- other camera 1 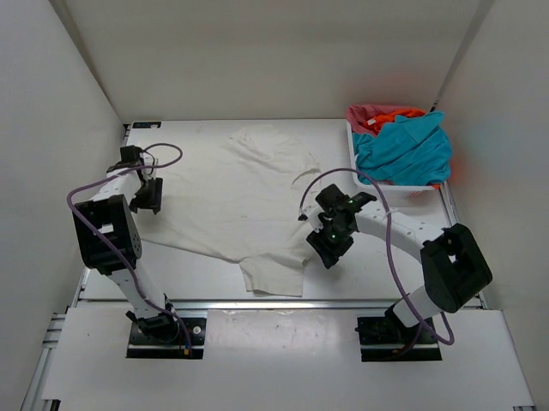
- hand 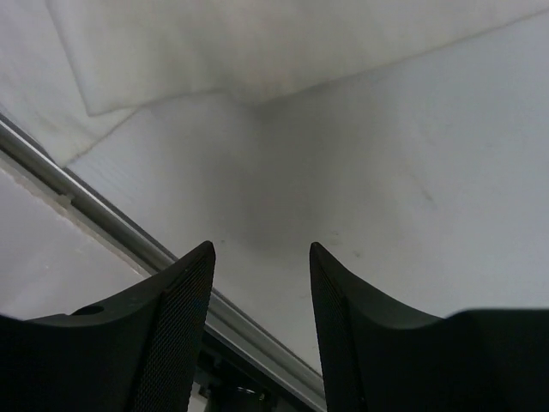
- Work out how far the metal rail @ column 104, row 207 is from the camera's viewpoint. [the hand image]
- 8.3 inches
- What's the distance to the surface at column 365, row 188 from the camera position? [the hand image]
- 6.4 inches
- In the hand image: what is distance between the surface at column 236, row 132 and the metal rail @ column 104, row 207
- 4.4 inches
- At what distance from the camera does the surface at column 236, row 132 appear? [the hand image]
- 6.1 inches
